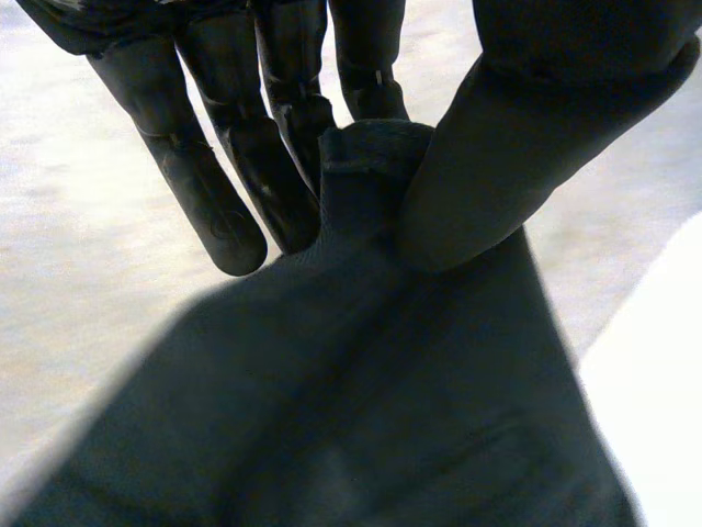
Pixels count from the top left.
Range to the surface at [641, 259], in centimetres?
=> Close to 77.0 cm.
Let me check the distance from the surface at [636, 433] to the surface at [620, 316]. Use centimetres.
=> Estimated: 26.8 cm.
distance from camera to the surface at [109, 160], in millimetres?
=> The surface at [109, 160] sits about 646 mm away.
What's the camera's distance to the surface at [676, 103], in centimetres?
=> Its depth is about 86.1 cm.
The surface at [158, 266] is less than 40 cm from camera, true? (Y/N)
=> N
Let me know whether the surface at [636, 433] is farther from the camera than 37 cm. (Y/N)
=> Y
